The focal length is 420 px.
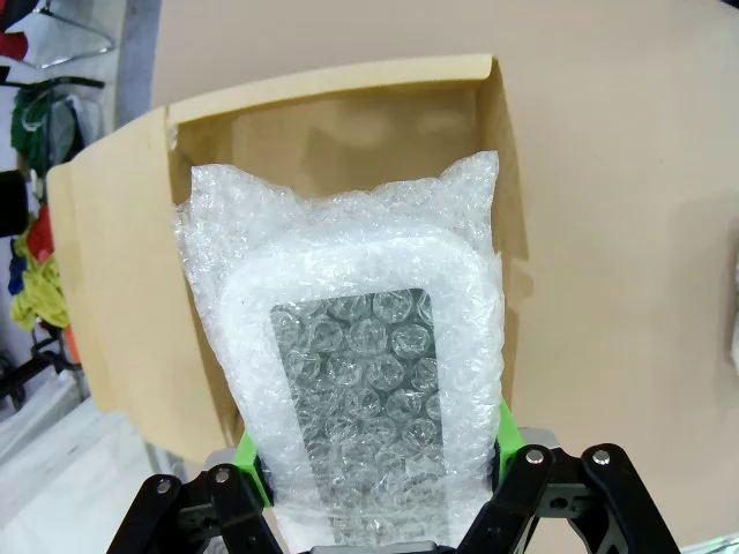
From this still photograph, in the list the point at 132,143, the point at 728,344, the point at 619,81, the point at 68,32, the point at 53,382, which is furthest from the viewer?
the point at 53,382

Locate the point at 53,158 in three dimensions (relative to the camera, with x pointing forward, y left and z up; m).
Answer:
(1.020, 1.017, 0.400)

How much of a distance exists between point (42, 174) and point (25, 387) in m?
1.023

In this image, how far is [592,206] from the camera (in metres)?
0.273

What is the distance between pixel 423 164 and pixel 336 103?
0.244ft

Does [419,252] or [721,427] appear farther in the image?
[721,427]

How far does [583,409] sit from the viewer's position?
0.315m

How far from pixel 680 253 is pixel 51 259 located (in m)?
1.550

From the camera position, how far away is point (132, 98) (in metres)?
1.170

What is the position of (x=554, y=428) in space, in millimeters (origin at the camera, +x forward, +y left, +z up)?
(323, -156, -124)

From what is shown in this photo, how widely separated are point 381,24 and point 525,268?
0.204m

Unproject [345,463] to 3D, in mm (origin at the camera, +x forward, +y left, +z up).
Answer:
(110, 8, -50)

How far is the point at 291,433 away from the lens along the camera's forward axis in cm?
10.7

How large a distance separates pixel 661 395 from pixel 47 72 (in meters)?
2.022

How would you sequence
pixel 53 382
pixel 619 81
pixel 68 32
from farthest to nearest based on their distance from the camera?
1. pixel 53 382
2. pixel 68 32
3. pixel 619 81

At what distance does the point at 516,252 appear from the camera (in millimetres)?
218

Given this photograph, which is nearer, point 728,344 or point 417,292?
point 417,292

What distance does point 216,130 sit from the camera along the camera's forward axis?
26.3 centimetres

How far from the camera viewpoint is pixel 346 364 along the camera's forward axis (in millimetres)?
100

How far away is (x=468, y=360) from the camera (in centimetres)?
9.9

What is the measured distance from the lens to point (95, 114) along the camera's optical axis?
113.3cm

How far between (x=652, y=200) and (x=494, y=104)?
0.160 m

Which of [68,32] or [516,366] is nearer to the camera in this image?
[516,366]
